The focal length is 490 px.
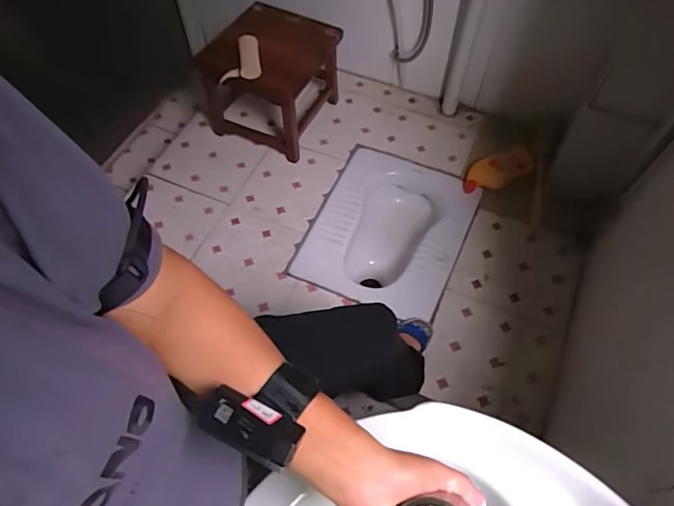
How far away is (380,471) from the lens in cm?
37.0

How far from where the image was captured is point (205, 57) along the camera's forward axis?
4.607 feet

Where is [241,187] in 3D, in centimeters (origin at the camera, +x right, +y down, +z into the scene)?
(-28.8, -20.0, 148.1)

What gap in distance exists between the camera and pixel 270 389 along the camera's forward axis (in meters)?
0.368

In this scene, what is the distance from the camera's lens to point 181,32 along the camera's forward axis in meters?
1.743

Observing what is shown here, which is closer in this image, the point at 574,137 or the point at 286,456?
the point at 286,456

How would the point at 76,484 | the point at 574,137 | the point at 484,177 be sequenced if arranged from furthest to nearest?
the point at 484,177 > the point at 574,137 > the point at 76,484

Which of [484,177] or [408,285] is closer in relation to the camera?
[408,285]

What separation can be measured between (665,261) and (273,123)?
1.199 m

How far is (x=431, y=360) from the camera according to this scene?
123.4 centimetres

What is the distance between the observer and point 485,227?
1422 mm

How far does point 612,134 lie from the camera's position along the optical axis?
4.208 feet

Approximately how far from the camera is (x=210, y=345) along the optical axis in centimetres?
37.4

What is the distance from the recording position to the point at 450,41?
4.806 ft

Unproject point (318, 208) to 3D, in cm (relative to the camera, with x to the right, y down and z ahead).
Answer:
(-5.6, -13.0, 144.8)

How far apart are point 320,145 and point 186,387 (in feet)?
4.184

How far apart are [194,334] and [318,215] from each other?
3.525ft

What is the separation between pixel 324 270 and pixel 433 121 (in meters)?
0.643

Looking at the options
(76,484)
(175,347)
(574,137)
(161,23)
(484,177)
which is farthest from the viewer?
(161,23)

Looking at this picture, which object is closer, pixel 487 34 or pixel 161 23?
pixel 487 34

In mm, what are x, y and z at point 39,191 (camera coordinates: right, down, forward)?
(-141, -29, 232)

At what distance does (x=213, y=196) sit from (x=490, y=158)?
841mm

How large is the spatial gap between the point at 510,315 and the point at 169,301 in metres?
1.091
